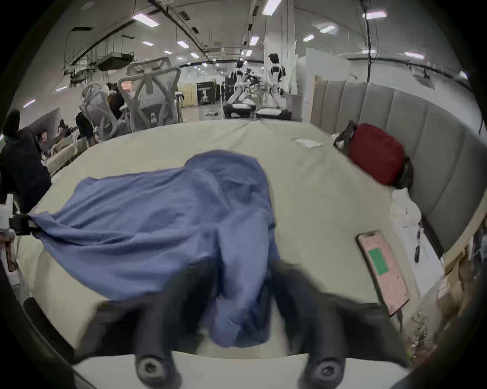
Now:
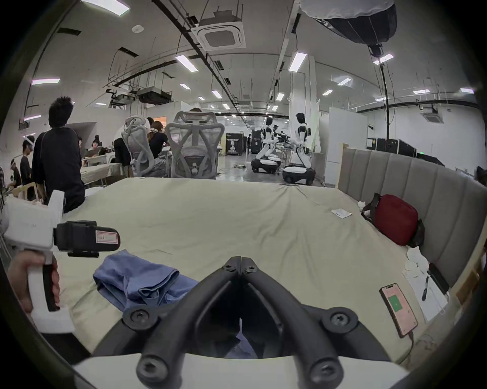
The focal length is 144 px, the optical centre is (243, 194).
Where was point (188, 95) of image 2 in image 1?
[152, 51]
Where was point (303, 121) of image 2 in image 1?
[276, 62]
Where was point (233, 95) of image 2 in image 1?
[202, 43]
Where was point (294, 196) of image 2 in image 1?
[254, 127]
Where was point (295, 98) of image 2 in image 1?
[270, 41]
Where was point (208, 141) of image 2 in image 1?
[164, 87]
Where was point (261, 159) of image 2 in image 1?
[233, 104]
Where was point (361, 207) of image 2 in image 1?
[334, 138]
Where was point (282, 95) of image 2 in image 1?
[256, 39]
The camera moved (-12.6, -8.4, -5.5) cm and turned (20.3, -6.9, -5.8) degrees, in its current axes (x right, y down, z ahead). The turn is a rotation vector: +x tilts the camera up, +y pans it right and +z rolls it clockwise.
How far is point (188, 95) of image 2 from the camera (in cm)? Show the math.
Match in image 1: (152, 51)
Lens distortion: too large to triangulate
Depth ≈ 600.5 cm
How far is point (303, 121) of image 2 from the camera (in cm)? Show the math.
Match in image 1: (276, 62)
Lens distortion: too large to triangulate
Depth ≈ 260.8 cm
